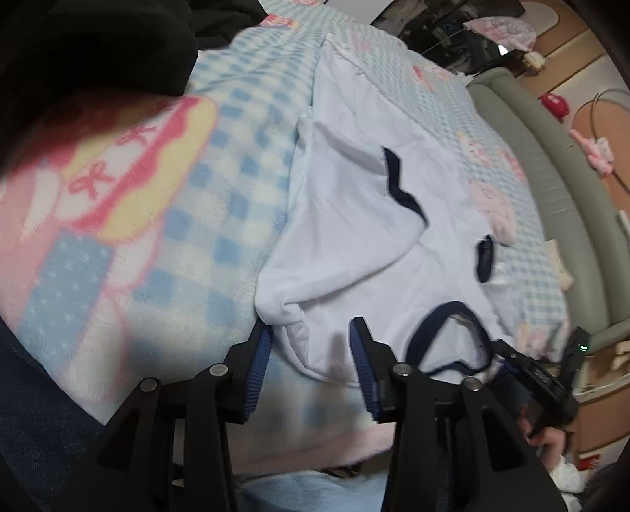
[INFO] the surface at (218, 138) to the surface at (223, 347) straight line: 11.0 cm
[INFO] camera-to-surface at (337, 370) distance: 12.6 cm
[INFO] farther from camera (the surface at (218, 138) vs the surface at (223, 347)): The surface at (218, 138)
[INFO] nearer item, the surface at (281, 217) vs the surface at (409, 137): The surface at (281, 217)
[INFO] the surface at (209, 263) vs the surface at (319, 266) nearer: The surface at (209, 263)
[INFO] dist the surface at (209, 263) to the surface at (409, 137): 39.5 cm
